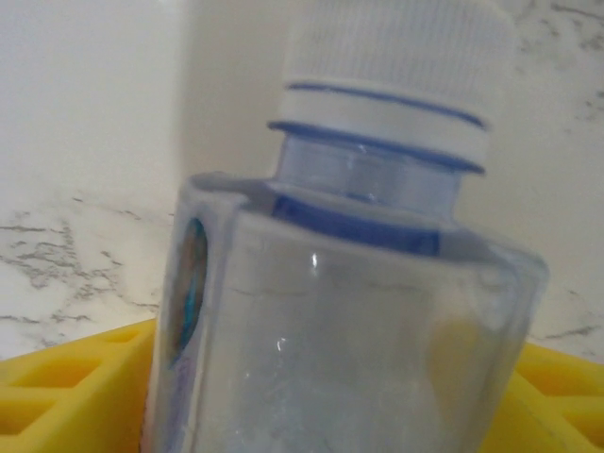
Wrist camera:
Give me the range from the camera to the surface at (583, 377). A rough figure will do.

It's about 66 mm away.

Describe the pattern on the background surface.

It is whitish with irregular grey veins, like marble.

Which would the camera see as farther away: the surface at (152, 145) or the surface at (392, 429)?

I think the surface at (152, 145).

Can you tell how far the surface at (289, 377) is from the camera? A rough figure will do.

Maybe 61 mm.

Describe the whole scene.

A clear plastic bottle with a ribbed white cap is seen close up, tilted slightly, between two yellow gripper fingers. Behind it is a pale surface with grey marble-like veining. The image is a little blurry.

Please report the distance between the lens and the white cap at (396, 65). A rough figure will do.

About 77 mm from the camera.

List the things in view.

A clear bottle with a white cap, yellow gripper fingers and a marble-patterned surface.

